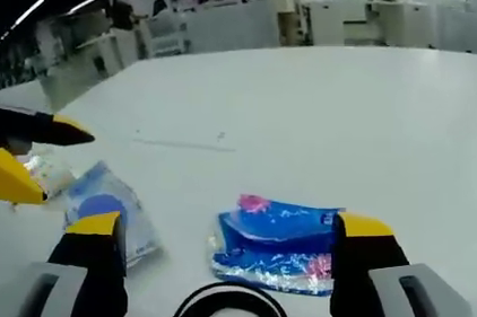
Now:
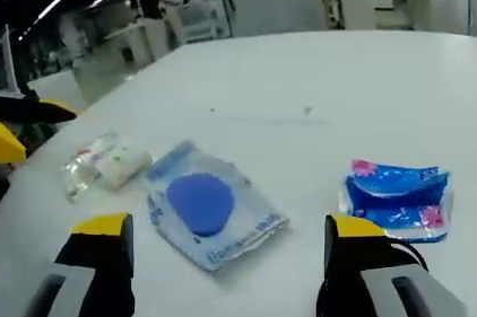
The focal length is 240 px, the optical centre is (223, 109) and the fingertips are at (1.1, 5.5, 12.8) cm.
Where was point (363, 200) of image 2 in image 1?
[241, 239]
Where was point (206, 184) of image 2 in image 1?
[109, 205]
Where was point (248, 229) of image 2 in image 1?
[129, 251]
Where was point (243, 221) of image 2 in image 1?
[130, 243]
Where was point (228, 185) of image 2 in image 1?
[126, 208]
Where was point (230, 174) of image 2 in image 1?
[128, 198]
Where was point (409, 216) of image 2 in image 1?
[291, 264]
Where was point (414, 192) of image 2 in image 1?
[296, 239]
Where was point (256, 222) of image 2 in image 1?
[137, 246]
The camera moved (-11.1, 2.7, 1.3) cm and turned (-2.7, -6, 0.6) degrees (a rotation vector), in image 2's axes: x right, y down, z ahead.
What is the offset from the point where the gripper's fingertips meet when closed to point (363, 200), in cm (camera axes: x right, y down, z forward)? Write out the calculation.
In image 1: (241, 239)
Lens distortion: too large to triangulate
Estimated depth: about 21.2 cm
Right of the camera: about 15.0 cm
Down from the camera: about 9.7 cm
From the fingertips = (right, down, depth) - fingertips = (15.0, 9.7, 21.2) - (1.1, 5.5, 12.8) = (13.9, 4.2, 8.4) cm
Between the fingers? no
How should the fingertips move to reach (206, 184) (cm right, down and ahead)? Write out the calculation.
In image 1: (109, 205)
Lens distortion: too large to triangulate
Estimated depth: about 31.0 cm
Right of the camera: about -2.3 cm
Down from the camera: about 10.0 cm
From the fingertips = (right, down, depth) - fingertips = (-2.3, 10.0, 31.0) - (1.1, 5.5, 12.8) = (-3.4, 4.5, 18.2) cm
Between the fingers? no
